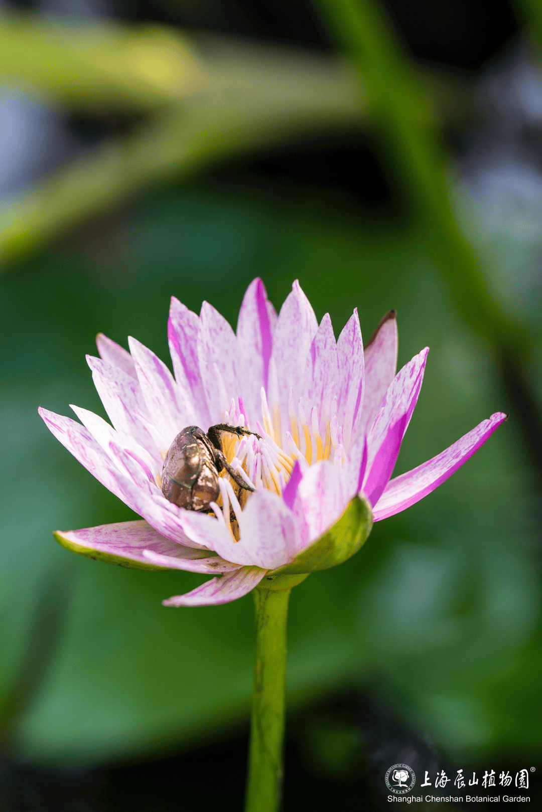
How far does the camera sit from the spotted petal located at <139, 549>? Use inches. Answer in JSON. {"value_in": 7}
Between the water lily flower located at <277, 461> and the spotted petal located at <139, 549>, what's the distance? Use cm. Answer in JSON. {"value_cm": 3}
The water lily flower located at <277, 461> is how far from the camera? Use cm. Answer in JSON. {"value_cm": 18}
